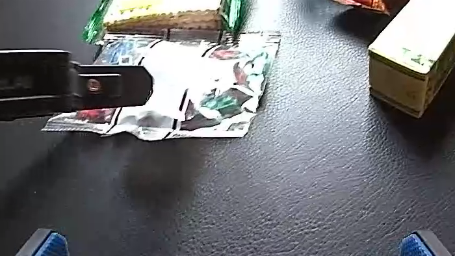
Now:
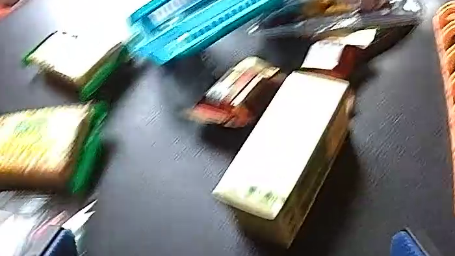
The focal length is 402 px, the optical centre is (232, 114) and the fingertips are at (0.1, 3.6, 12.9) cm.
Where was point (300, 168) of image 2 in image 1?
[443, 46]
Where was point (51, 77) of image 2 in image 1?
out of view
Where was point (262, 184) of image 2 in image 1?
[413, 48]
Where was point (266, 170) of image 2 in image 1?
[415, 39]
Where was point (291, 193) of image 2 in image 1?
[435, 64]
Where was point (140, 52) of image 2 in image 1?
out of view
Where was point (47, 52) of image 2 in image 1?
out of view
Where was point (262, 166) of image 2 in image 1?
[411, 35]
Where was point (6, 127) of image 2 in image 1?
out of view
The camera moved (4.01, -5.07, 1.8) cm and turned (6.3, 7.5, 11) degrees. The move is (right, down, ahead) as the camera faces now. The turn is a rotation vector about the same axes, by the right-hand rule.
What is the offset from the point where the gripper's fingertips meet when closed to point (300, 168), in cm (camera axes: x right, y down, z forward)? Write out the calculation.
In image 1: (443, 46)
Lens distortion: too large to triangulate
Depth ≈ 15.5 cm
Right of the camera = (x − centre x) × depth ÷ focal length = (300 − 232) × 15.5 ÷ 402 = 2.6 cm
Down from the camera = (y − centre y) × depth ÷ focal length = (168 − 114) × 15.5 ÷ 402 = 2.1 cm
Offset = (right, down, depth) − fingertips = (2.6, 2.1, 15.5) − (0.1, 3.6, 12.9) = (2.5, -1.5, 2.6) cm
Would the fingertips close on that exact spot? no
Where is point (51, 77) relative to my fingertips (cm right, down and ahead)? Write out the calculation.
In image 1: out of view, so can't triangulate
Depth ≈ 30.3 cm
Right of the camera ≈ -14.7 cm
Down from the camera ≈ -3.0 cm
Offset = (right, down, depth) − fingertips = (-14.7, -3.0, 30.3) − (0.1, 3.6, 12.9) = (-14.8, -6.6, 17.4) cm
Would the fingertips close on that exact spot? no
